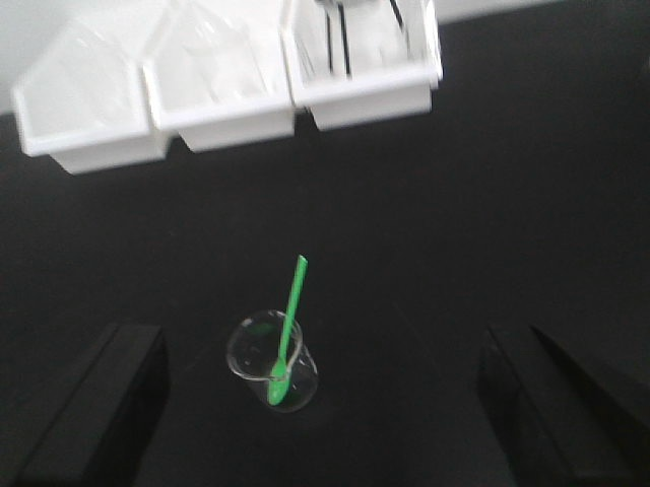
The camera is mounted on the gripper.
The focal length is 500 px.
**In this picture, how far from the camera is the spot at column 548, row 329?
(A) 35.3 centimetres
(B) 366.3 centimetres
(C) 167.9 centimetres
(D) 77.0 centimetres**
A

**depth check: the spot at column 445, row 317 vs the spot at column 330, row 106, which is farther
(A) the spot at column 330, row 106
(B) the spot at column 445, row 317**
A

**Distance of the spot at column 634, row 30 relative to the spot at column 4, row 387?
(A) 123.7 centimetres
(B) 214.3 centimetres
(C) 71.4 centimetres**
C

**quick q: the spot at column 393, row 26 farther from cam than the spot at column 4, row 387?
(A) No
(B) Yes**
B

